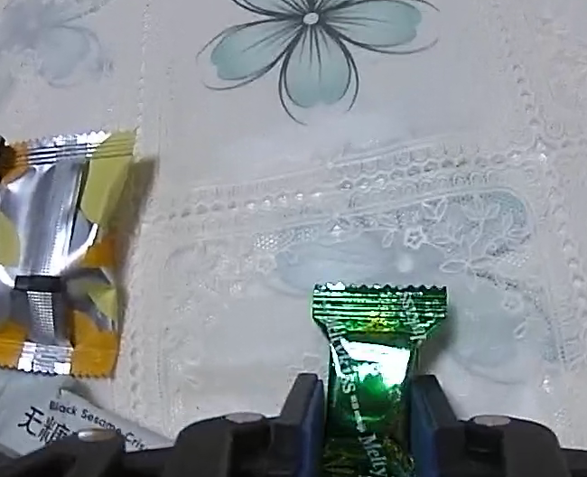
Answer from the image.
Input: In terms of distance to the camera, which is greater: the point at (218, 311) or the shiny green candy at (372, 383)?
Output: The point at (218, 311)
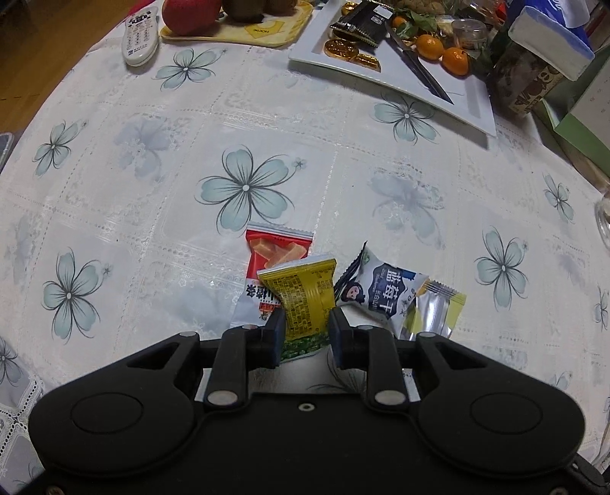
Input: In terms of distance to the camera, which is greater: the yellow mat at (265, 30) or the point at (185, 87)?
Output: The yellow mat at (265, 30)
